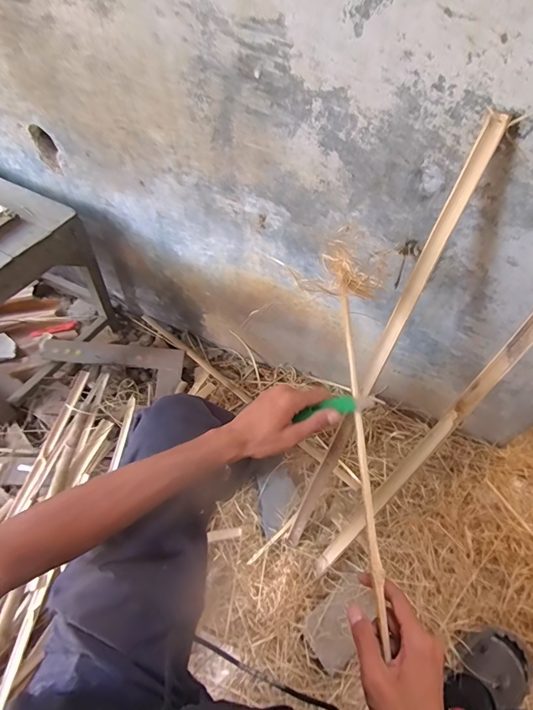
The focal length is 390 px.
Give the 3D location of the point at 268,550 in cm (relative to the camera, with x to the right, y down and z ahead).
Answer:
(0.9, 44.7, 89.6)

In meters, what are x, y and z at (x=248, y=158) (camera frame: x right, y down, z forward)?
(-0.029, -0.343, 0.696)

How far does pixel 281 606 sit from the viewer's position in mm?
812

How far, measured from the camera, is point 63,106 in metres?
0.746

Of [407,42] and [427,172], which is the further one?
[427,172]

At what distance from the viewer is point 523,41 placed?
1.381ft

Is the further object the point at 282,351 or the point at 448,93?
the point at 282,351

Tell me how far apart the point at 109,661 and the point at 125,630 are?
1.31 inches

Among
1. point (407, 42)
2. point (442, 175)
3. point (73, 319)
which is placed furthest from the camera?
point (73, 319)

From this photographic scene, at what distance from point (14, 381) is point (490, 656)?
4.272 feet

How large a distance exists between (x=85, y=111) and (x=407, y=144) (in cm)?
57.5

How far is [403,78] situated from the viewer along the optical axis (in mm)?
497

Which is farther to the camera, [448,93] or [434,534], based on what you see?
[434,534]

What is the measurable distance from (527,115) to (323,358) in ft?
2.365

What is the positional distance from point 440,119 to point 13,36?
0.738 m

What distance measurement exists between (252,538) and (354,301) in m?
0.594

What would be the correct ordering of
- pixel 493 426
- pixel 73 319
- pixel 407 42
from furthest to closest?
pixel 73 319 > pixel 493 426 > pixel 407 42

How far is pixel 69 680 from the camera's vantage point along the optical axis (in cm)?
45.1

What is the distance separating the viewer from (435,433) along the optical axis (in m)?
0.645

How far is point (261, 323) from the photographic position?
3.435 feet

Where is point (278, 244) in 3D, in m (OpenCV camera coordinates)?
(0.028, -0.226, 0.807)

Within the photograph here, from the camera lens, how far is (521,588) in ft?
2.597

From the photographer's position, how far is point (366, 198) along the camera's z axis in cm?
65.2
